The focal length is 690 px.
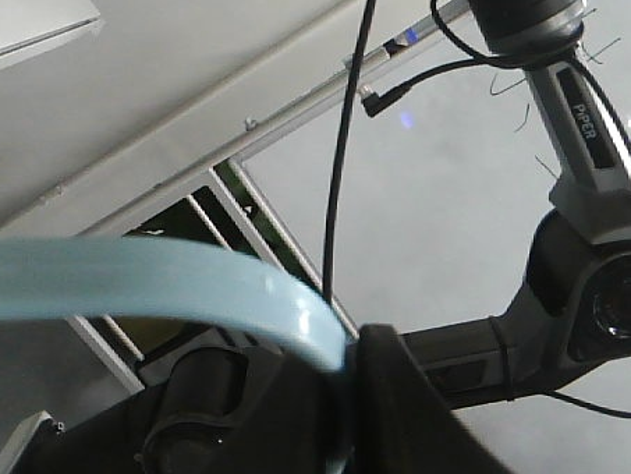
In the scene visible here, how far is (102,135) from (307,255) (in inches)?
21.72

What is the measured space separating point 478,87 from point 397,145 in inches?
6.45

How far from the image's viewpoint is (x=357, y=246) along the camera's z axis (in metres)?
1.220

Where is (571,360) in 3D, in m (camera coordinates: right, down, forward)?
(0.162, 0.078, 0.433)

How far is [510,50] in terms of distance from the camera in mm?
382

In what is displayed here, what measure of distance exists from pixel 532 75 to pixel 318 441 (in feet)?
1.164

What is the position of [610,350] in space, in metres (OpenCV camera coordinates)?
(0.184, 0.070, 0.425)

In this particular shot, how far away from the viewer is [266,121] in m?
1.140

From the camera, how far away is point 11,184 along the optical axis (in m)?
1.513

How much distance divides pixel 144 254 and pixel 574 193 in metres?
0.380

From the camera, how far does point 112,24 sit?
4.449ft

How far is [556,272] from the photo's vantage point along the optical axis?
438 millimetres

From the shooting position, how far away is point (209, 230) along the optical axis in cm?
126.9

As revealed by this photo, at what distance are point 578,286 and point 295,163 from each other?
31.40 inches

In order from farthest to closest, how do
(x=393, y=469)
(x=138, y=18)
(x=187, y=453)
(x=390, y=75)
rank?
1. (x=138, y=18)
2. (x=390, y=75)
3. (x=187, y=453)
4. (x=393, y=469)

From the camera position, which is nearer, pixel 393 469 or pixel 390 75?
pixel 393 469

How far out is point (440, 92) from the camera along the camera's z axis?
3.654 feet

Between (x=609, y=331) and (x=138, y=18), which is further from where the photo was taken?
(x=138, y=18)

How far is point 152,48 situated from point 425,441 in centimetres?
140.0

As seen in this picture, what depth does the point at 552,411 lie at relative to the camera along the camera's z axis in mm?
1323

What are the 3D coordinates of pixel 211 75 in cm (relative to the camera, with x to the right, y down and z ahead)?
(-21.6, -33.2, 140.1)

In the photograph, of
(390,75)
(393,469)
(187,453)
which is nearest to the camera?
(393,469)
